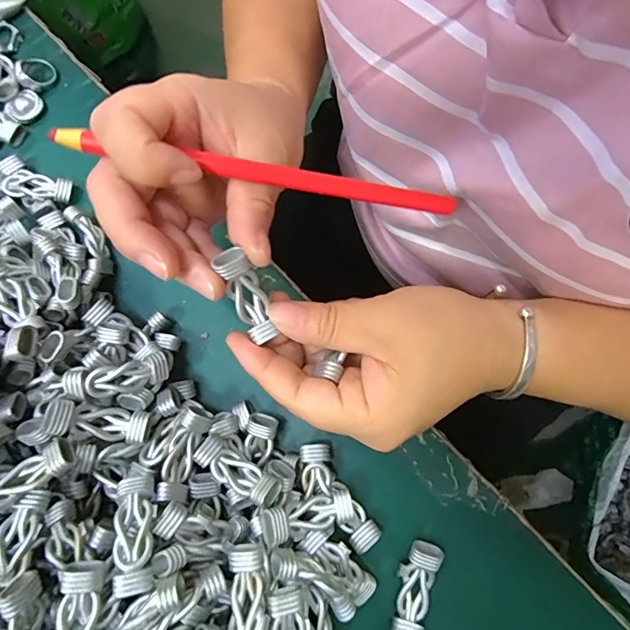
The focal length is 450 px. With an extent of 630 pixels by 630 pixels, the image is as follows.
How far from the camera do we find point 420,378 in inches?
7.08

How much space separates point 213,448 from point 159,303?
3.66 inches

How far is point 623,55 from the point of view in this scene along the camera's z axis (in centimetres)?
14.8

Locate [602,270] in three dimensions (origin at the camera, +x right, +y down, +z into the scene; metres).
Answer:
(0.130, -0.020, 0.196)

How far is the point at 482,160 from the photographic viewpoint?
222 millimetres

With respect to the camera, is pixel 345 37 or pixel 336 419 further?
pixel 345 37

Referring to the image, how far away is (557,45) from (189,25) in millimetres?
1216

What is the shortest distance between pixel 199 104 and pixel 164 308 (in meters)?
0.12

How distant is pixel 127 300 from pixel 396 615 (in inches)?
8.76

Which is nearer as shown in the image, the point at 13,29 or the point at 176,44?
the point at 13,29

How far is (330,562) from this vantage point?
21.9cm

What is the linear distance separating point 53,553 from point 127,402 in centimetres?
6.7

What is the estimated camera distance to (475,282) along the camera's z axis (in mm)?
303

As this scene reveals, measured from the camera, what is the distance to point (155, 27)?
3.557 feet

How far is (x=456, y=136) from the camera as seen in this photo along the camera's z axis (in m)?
0.23

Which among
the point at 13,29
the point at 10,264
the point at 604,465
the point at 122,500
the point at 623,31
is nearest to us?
the point at 623,31

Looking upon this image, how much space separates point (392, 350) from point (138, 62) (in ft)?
3.87

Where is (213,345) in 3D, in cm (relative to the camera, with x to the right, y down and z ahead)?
(-5.8, 1.7, 25.9)

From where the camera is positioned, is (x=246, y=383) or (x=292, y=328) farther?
(x=246, y=383)

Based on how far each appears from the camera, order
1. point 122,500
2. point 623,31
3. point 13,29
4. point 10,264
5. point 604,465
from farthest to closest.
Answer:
point 604,465 → point 13,29 → point 10,264 → point 122,500 → point 623,31

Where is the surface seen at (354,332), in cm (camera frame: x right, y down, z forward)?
(1.7, 0.7, 18.8)

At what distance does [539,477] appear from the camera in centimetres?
55.0

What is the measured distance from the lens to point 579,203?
17.7cm
